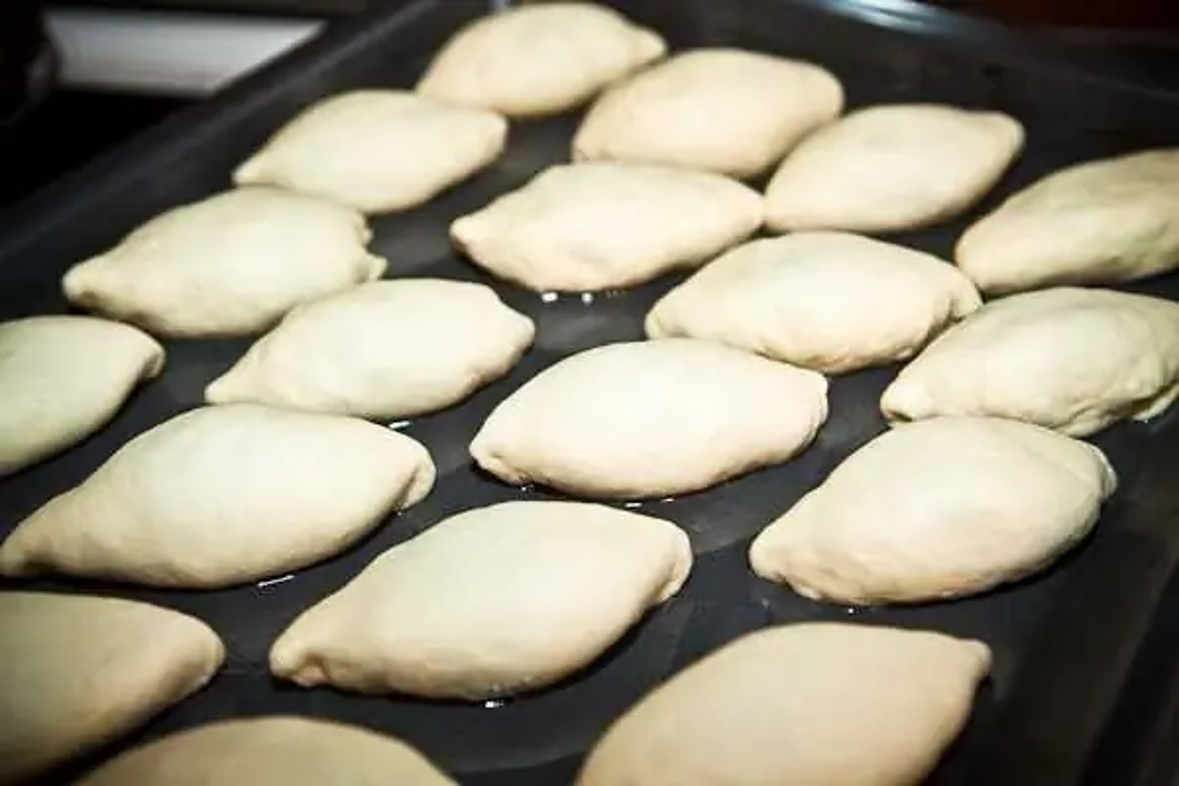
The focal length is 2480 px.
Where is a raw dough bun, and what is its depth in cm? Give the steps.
Position in the image: (488, 604)
Opposite edges: (272, 663), (688, 549)
Apparent size = sqrt((688 - 272)^2 + (663 - 549)^2) = 431 px
True size ≈ 10.0 cm
Distance from the camera = focal length * true size / apparent size = 2480 * 10.0 / 431 = 57.5 cm
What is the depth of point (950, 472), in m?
0.591
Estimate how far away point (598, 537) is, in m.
0.588
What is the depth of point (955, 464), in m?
0.592
